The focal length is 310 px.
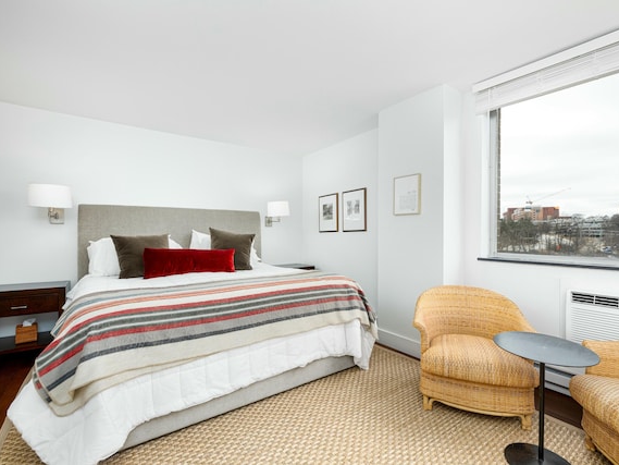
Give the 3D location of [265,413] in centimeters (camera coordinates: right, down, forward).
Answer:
(-29, 120, 207)

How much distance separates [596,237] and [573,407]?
1.22 m

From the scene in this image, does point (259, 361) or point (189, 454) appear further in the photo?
point (259, 361)

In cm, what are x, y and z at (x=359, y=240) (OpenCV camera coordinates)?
(67, 10, 415)

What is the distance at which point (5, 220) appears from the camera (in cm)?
314

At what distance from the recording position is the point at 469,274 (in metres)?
2.93

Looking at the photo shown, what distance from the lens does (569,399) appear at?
2230 millimetres

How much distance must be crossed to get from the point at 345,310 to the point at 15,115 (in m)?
3.81

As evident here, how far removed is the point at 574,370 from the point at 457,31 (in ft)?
8.26

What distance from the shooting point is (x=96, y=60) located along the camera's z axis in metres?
2.35

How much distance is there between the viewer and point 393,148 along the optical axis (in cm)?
324

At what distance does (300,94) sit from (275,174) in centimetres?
203

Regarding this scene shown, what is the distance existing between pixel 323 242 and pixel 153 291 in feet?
9.53

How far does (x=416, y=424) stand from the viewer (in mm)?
1939

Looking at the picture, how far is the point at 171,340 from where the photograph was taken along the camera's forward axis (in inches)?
69.3

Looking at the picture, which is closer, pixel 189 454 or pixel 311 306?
pixel 189 454

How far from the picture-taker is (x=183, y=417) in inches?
73.8

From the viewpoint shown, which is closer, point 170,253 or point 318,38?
point 318,38

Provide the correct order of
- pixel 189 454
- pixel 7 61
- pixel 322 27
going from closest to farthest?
1. pixel 189 454
2. pixel 322 27
3. pixel 7 61

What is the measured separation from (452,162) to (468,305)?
1.29 meters

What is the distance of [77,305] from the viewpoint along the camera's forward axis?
6.19 ft

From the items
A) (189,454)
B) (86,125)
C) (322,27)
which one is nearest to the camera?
(189,454)

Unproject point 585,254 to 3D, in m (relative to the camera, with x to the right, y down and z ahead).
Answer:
(2.11, 0.17, 2.37)
